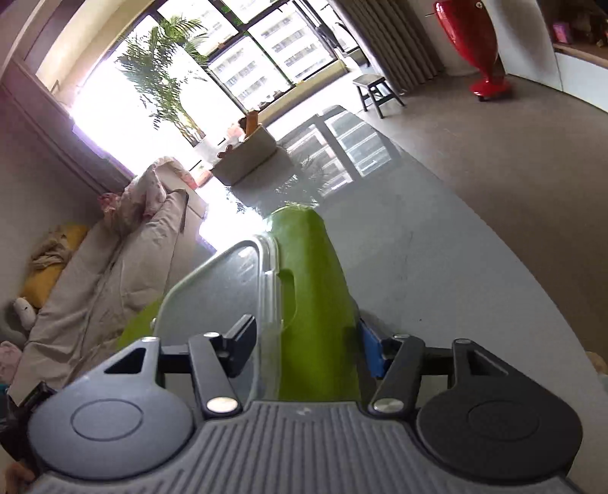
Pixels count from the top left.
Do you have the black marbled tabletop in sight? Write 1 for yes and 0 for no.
0

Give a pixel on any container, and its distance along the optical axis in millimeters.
(315, 289), 127 mm

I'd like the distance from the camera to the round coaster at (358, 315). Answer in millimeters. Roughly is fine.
There isn't a round coaster in this view.

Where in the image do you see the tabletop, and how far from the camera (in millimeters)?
(437, 258), 291 mm

